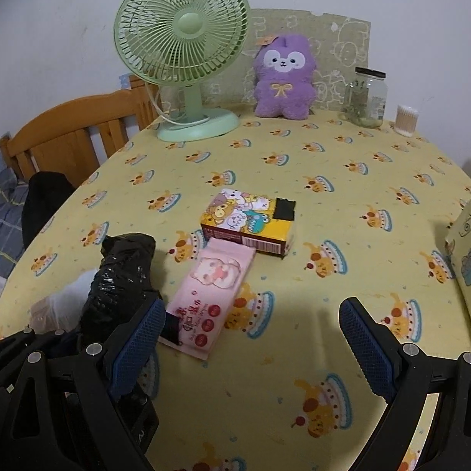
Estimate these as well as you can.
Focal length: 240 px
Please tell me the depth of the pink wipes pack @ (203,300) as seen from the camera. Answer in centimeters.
15.3 centimeters
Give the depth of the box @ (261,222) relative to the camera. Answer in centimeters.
18.5 centimeters
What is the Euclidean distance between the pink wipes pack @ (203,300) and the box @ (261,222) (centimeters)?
7.4 centimeters
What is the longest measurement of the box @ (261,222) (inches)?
2.9 inches
